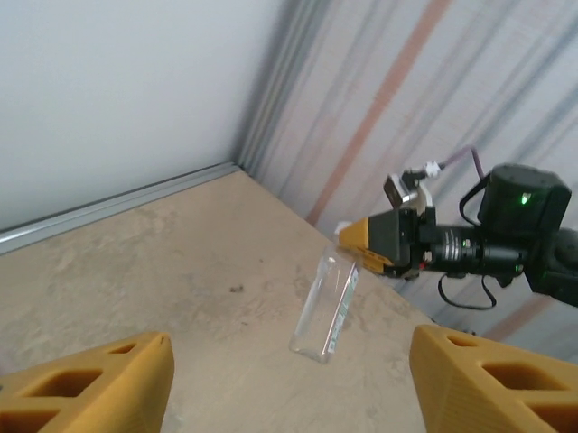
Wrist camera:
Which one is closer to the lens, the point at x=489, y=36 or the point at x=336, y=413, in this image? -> The point at x=336, y=413
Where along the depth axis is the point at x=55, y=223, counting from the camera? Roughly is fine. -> Roughly 62 cm
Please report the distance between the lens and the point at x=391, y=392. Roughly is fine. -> Roughly 62 cm
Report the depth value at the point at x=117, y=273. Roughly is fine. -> Roughly 59 cm
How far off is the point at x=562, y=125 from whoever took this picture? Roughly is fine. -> Roughly 64 cm
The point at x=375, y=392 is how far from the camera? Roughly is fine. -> Roughly 61 cm
